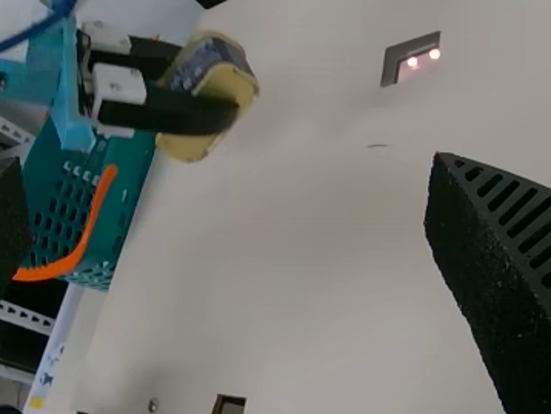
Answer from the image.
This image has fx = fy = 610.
Relative to the camera, the spot at pixel (233, 14) sits at a depth of 86.6 cm.
The depth at the spot at pixel (156, 217) is 76.5 cm.
Measured point to point, the spot at pixel (99, 202) and the spot at pixel (233, 14) are 33.4 cm apart.
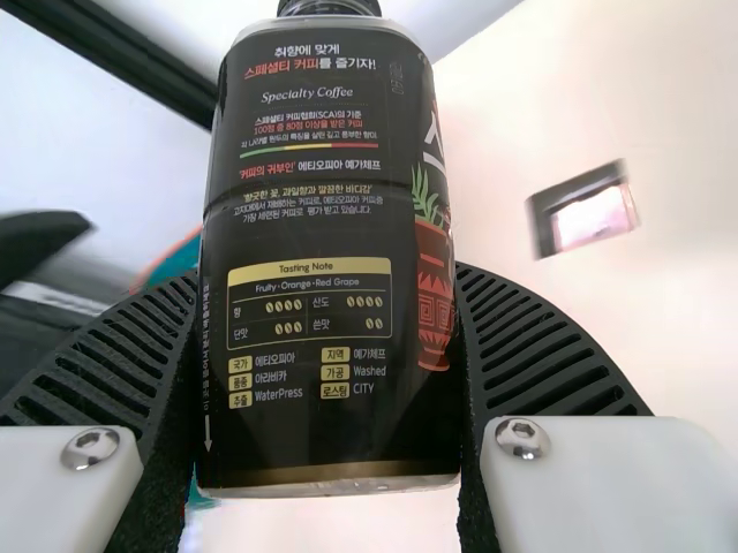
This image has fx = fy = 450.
Relative to the camera, the coffee bottle seen at (329, 252) sits at a depth of 8.8 cm.
The depth at the spot at pixel (363, 305) is 8.6 cm.
Measured point to point, the spot at pixel (35, 304) and the coffee bottle seen at (329, 252) are 119.8 cm apart.
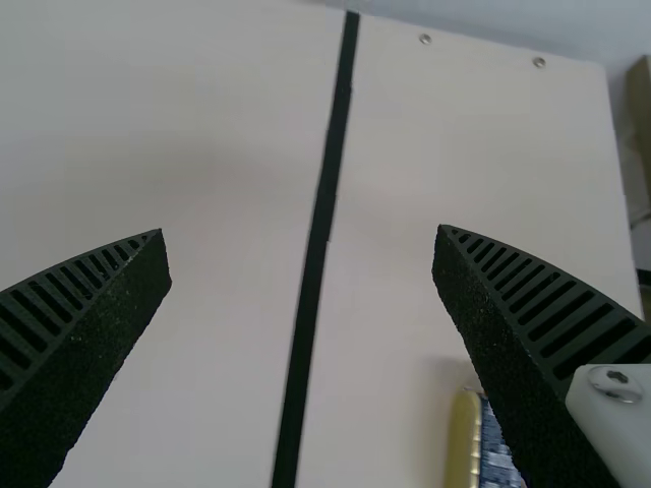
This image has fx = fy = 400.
Relative to the camera, the can seen at (466, 443) sits at a depth of 28.0 cm.
The depth at the spot at pixel (386, 267) is 36.0 cm.
Measured point to point, the spot at pixel (92, 402) and the can seen at (466, 443) are 26.9 cm apart.
